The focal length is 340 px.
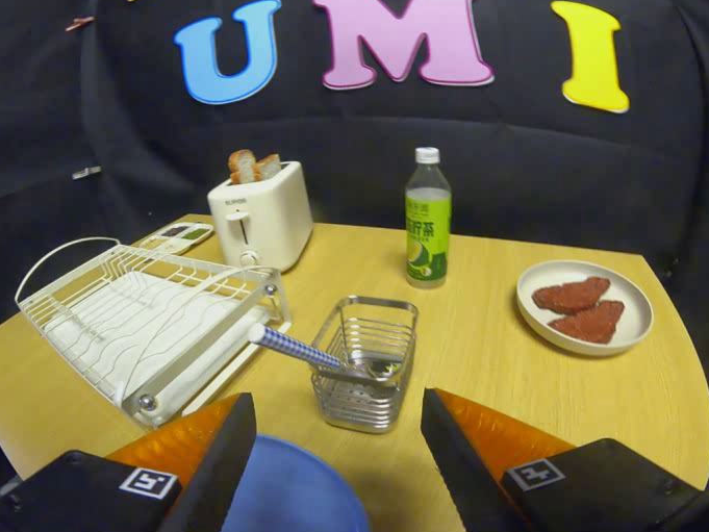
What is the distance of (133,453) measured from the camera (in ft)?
0.257

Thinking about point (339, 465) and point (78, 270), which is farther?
point (78, 270)

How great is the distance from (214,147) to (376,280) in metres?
0.596

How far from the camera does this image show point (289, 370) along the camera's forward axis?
1.195ft

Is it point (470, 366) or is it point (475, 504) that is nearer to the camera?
point (475, 504)

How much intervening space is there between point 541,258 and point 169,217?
102.6 cm

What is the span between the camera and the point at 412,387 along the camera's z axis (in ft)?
1.080

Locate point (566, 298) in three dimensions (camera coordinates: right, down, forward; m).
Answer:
(0.292, 0.051, 0.402)

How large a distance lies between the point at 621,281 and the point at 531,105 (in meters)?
0.416

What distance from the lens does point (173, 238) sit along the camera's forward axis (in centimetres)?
71.2

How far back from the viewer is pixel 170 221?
0.968m

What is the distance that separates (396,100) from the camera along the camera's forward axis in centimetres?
60.8

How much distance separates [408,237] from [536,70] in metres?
0.489

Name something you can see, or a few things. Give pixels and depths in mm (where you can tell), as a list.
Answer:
- dish rack (144, 321): 447 mm
- desk (498, 373): 329 mm
- plate (289, 529)
- basket (364, 362)
- spoon (310, 354): 248 mm

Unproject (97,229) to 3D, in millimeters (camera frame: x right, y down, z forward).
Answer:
(-858, -138, 900)

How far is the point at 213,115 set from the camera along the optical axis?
725 mm

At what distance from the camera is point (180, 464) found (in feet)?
0.256
